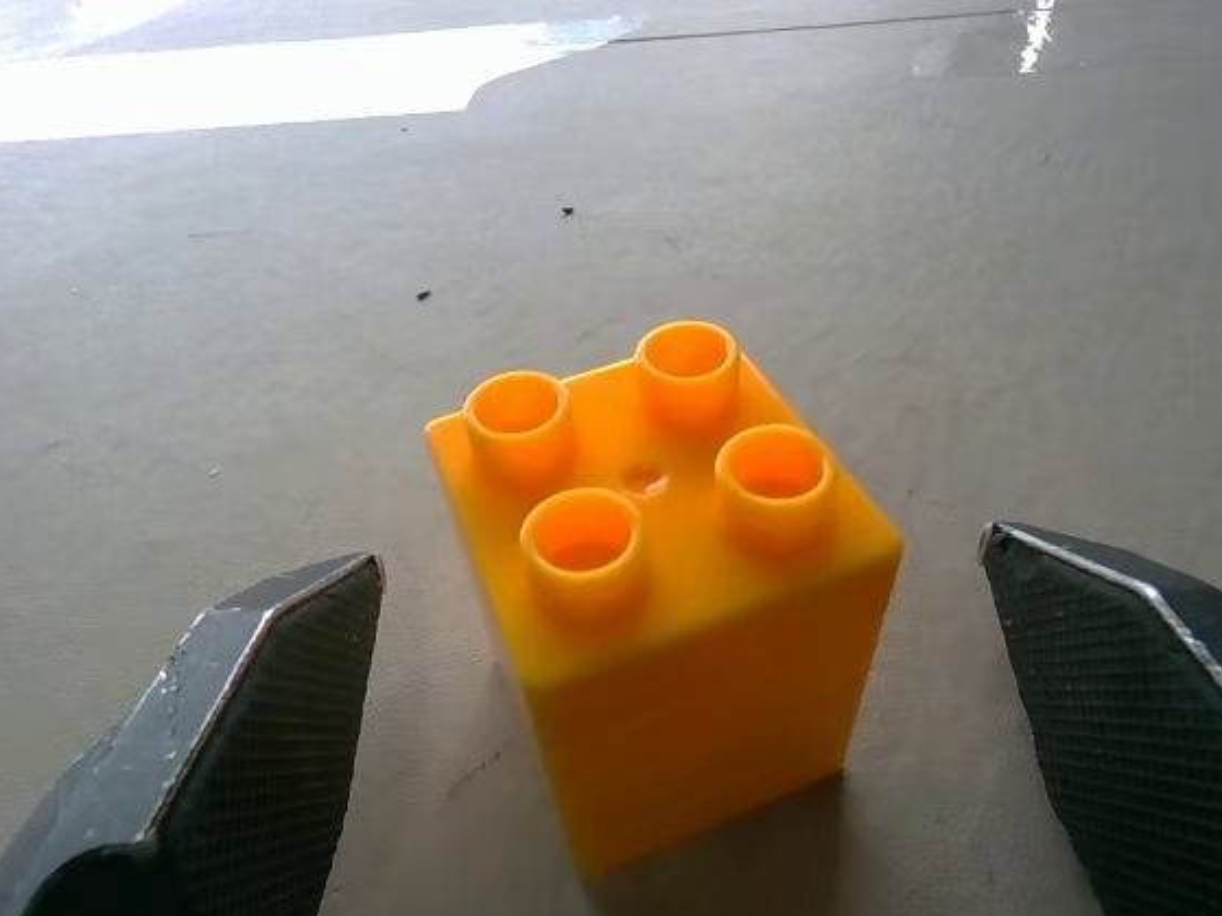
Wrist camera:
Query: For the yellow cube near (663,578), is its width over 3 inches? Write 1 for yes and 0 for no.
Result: 0
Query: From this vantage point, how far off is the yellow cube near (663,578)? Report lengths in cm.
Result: Around 7.5 centimetres.
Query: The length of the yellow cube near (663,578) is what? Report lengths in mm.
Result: 50 millimetres end to end.
